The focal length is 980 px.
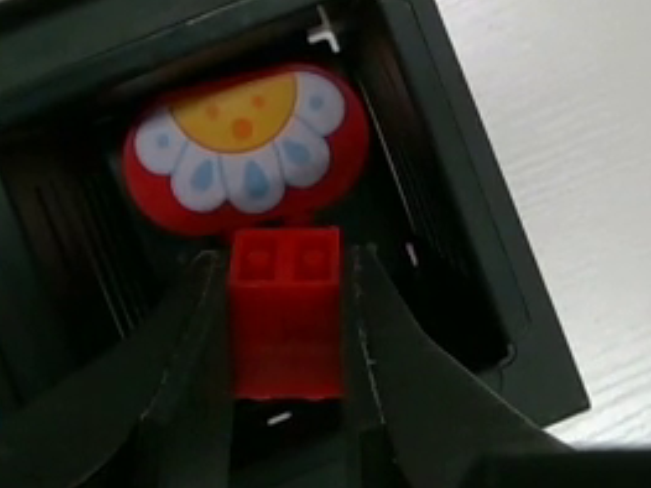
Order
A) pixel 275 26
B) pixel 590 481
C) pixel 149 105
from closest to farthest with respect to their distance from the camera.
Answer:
pixel 590 481 → pixel 275 26 → pixel 149 105

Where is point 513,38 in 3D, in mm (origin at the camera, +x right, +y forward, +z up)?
(59, 305, 65)

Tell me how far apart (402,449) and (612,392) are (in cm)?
26.4

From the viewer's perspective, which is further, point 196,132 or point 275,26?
point 196,132

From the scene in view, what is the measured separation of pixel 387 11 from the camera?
0.571ft

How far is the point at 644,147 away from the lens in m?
0.313

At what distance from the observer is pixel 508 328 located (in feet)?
0.604

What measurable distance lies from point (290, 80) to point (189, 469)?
0.491 feet

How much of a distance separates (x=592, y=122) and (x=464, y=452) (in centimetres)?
25.1

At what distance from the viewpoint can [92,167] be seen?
248 mm

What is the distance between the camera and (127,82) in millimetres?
178

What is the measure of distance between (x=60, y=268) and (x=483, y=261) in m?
0.081

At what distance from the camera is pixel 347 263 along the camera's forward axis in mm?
139

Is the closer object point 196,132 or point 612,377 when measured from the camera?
point 196,132

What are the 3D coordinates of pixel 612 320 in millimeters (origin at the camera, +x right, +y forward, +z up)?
(93, 321, -24)

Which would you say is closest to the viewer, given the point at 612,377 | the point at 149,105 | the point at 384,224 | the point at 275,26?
the point at 275,26

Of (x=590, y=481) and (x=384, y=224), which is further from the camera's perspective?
(x=384, y=224)

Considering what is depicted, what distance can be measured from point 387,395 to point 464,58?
22.8 centimetres

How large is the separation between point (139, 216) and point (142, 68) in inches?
4.04

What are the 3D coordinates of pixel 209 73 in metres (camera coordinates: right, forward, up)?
(-0.030, 0.248, 0.044)

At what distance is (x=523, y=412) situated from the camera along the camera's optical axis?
86 mm

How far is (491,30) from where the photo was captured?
30.4 cm

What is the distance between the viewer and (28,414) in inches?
3.49
